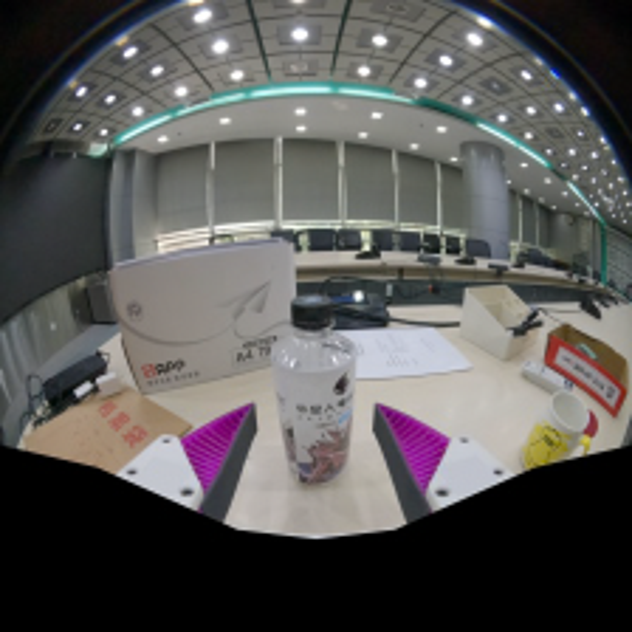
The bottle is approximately 5.7 cm in width.
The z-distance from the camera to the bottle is 16.5 cm.
